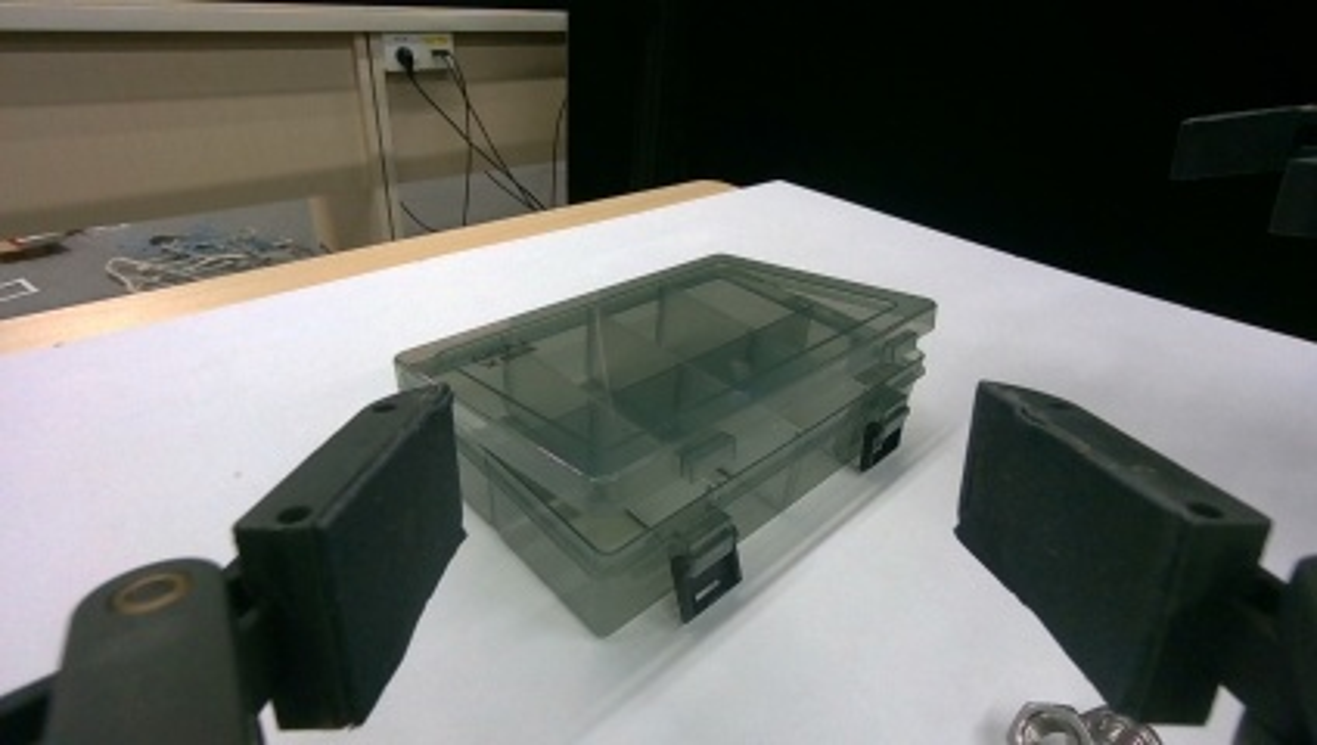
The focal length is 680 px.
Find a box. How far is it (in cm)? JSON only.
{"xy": [647, 457], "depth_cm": 20.0}
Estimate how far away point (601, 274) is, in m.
0.472
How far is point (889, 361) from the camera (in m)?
0.296
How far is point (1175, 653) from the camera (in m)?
0.066
